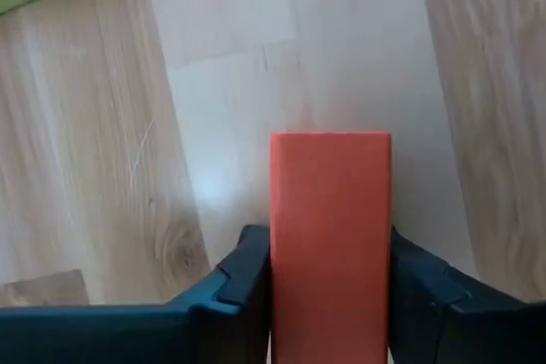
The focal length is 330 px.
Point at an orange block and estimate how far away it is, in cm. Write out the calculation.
Pixel: (330, 166)
Edge pixels: (271, 248), (388, 248)
Span in pixels = 388 - 271 = 117 px
Actual span ~ 2.8 cm
Distance = focal length * actual span / span in pixels = 330 * 2.8 / 117 = 7.9 cm
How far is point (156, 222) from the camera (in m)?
0.109
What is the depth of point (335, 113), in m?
0.105
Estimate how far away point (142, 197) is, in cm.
10.8
